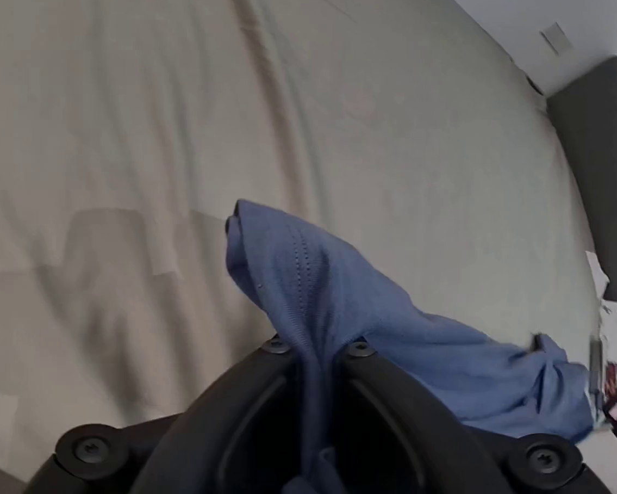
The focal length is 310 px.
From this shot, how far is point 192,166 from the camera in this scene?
0.214 m

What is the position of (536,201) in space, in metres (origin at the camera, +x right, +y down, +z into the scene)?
(0.514, -0.082, 0.569)

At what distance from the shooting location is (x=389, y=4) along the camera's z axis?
0.493 m

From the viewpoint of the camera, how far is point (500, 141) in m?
0.550

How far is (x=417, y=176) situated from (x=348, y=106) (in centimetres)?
11.8

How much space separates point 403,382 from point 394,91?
1.344 feet

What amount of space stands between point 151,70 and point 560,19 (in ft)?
5.201

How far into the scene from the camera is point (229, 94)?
24.4 centimetres

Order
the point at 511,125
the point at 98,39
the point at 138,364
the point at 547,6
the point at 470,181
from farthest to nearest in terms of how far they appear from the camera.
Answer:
the point at 547,6
the point at 511,125
the point at 470,181
the point at 98,39
the point at 138,364

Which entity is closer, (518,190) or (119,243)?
(119,243)

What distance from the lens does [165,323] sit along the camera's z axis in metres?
0.182

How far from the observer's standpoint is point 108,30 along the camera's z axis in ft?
0.636

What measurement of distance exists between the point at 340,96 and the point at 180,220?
229 millimetres

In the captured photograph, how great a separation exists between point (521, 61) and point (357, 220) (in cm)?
147.8

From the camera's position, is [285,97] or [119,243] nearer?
[119,243]

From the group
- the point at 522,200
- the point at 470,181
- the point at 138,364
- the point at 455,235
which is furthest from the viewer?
the point at 522,200

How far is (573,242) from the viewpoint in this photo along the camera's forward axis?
26.34 inches

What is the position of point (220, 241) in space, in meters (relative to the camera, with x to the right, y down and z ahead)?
(-0.062, -0.003, 0.213)

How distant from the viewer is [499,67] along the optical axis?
0.819 metres

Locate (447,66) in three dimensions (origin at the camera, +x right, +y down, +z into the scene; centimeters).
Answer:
(29.5, -37.2, 53.0)

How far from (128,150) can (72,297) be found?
0.108 meters

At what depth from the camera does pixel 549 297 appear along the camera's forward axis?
18.88 inches

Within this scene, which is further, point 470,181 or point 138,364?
point 470,181
